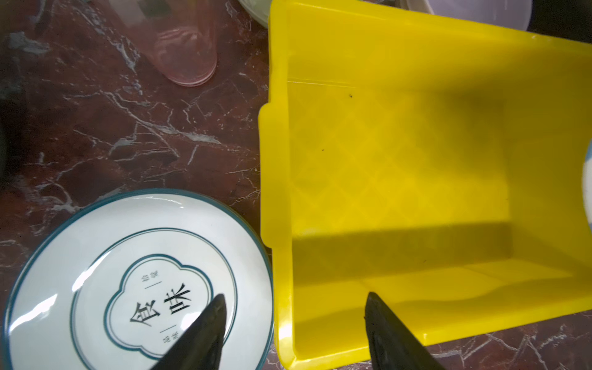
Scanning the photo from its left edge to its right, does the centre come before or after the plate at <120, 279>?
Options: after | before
after
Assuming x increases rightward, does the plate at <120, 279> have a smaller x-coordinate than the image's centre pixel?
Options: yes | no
yes
